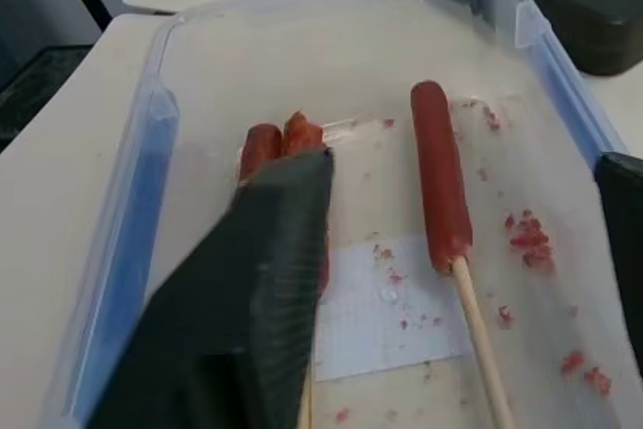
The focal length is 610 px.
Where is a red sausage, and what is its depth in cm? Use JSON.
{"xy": [445, 208], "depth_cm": 21.0}
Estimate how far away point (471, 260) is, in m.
0.210
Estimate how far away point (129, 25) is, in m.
0.392
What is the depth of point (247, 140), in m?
0.256
